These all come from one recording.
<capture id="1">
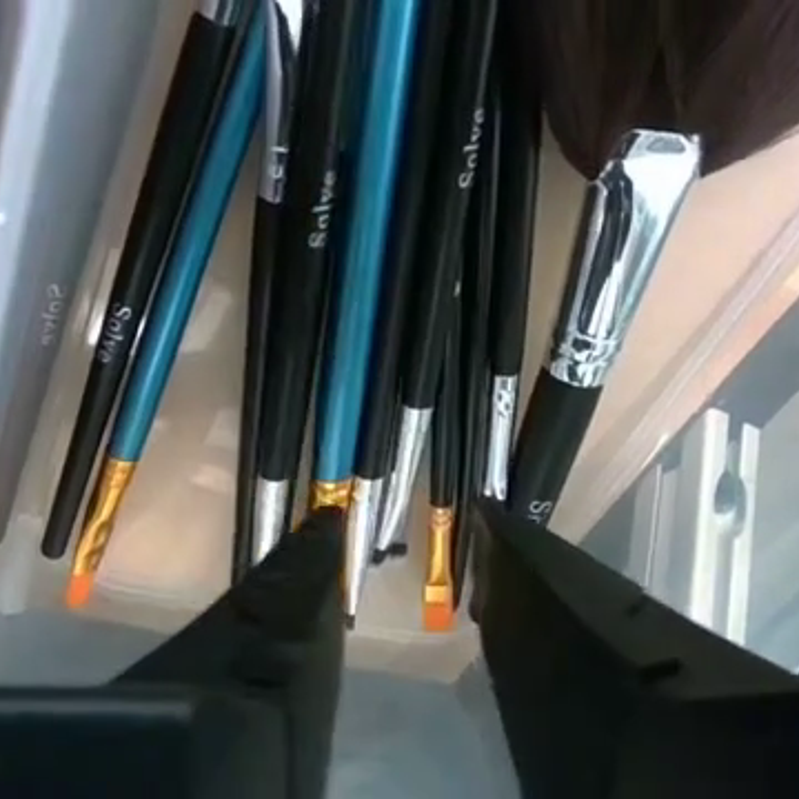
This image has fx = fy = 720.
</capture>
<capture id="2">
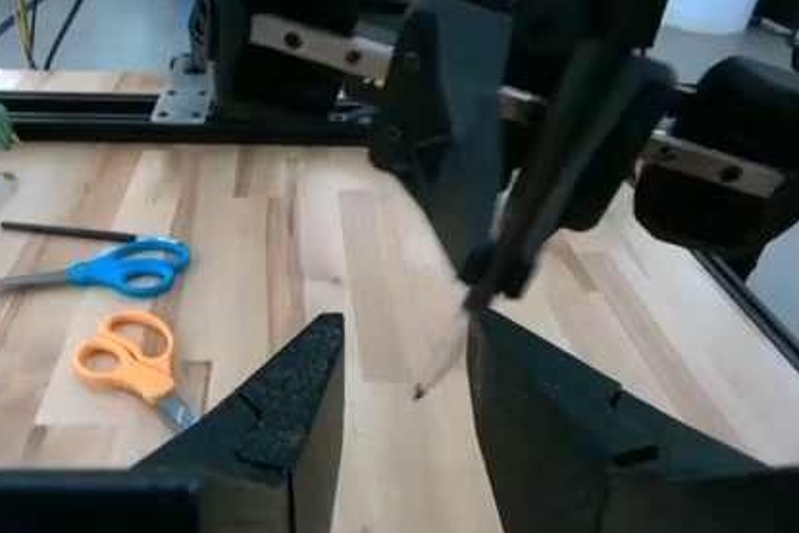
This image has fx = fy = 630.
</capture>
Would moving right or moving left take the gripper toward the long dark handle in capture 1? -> Right.
